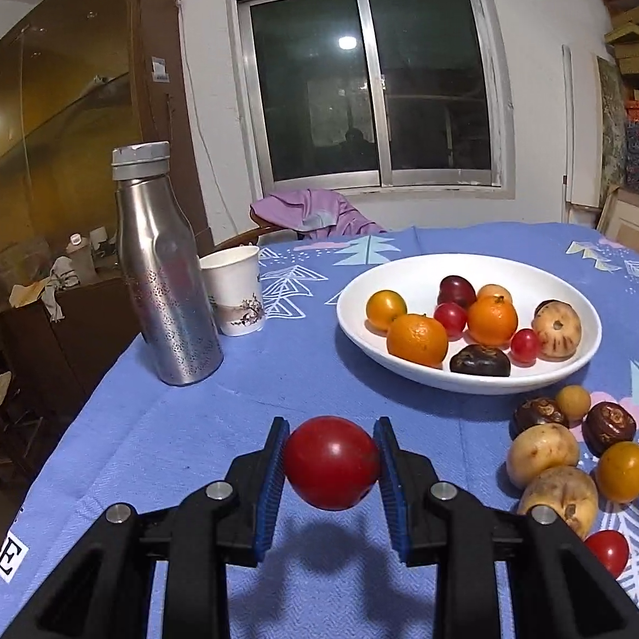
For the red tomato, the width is 0.032 meters.
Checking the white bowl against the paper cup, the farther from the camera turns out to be the paper cup.
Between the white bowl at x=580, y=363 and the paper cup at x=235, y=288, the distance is 0.314 meters.
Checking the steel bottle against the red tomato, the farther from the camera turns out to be the steel bottle.
